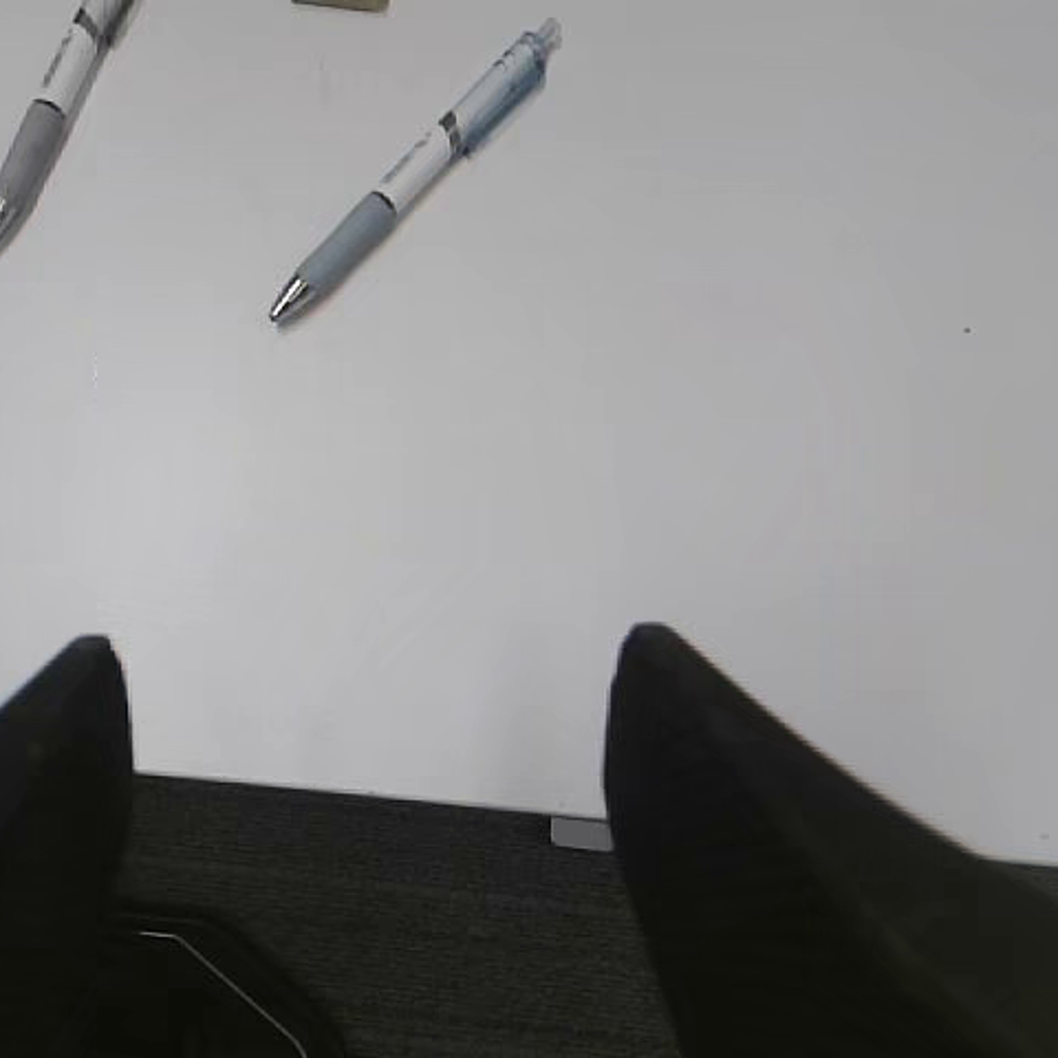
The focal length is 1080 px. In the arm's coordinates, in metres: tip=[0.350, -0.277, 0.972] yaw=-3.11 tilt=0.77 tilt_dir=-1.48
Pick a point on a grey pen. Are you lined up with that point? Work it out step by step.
Grey pen: at (519, 71)
Going straight down, the gripper lands at: (400, 808)
Error right in the picture ≈ 0.044 m
Error up in the picture ≈ 0.236 m
Picture right, in the arm's axes = (cos(yaw), sin(yaw)) = (cos(-3.11), sin(-3.11)) = (-1.000, -0.032)
Picture up, in the arm's axes = (-sin(yaw), cos(yaw)) = (0.032, -1.000)
Move = error right * picture right + error up * picture up = 0.044 * (-1.000, -0.032) + 0.236 * (0.032, -1.000) = (-0.036, -0.237) m
New position = tip + move = (0.350, -0.277) + (-0.036, -0.237) = (0.314, -0.514) m
Distance to move = sqrt((-0.036)^2 + (-0.237)^2) = 0.240 m
Lined up (within 0.02 m)? 0.240 >= 0.02, so no
